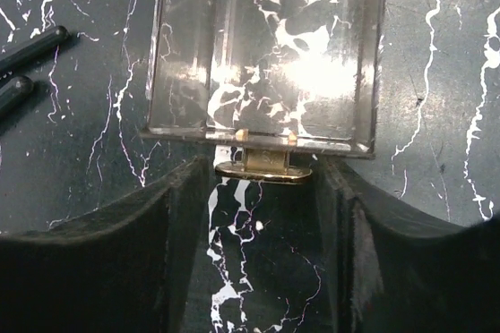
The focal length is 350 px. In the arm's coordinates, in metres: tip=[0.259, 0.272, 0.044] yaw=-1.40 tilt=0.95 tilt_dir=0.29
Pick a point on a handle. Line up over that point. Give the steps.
Handle: at (17, 55)
Spot straight below the gripper: (262, 161)
Offset right in the picture ≈ -0.140 m
Offset up in the picture ≈ 0.055 m
Picture right, in the arm's axes = (cos(yaw), sin(yaw)) = (cos(-1.40), sin(-1.40)) = (0.170, -0.985)
Picture up, in the arm's axes = (-sin(yaw), cos(yaw)) = (0.985, 0.170)
Move = offset right * picture right + offset up * picture up = -0.140 * (0.170, -0.985) + 0.055 * (0.985, 0.170) = (0.030, 0.147) m
New position = tip + move = (0.259, 0.272) + (0.030, 0.147) = (0.289, 0.419) m
Length of the move = sqrt(0.030^2 + 0.147^2) = 0.150 m
Already lined up (within 0.02 m)? 0.150 >= 0.02, so no
